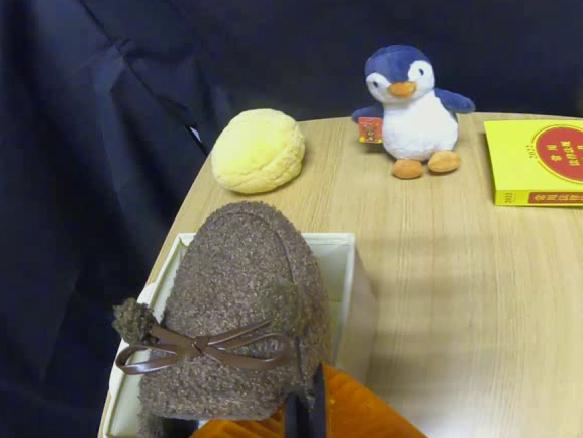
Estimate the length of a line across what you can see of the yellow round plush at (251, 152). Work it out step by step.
Physical size ≈ 15.6 cm
Opposite edges: (211, 152), (304, 152)
Size in pixels = 304 − 211 = 93 px
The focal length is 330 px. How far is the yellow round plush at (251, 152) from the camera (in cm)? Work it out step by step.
Distance = focal length × physical size / size in pixels = 330 × 15.6 / 93 = 55.4 cm
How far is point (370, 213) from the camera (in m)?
0.50
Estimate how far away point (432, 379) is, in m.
0.33
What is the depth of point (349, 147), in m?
0.60
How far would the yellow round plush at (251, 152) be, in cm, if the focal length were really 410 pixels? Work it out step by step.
Distance = focal length × physical size / size in pixels = 410 × 15.6 / 93 = 68.8 cm
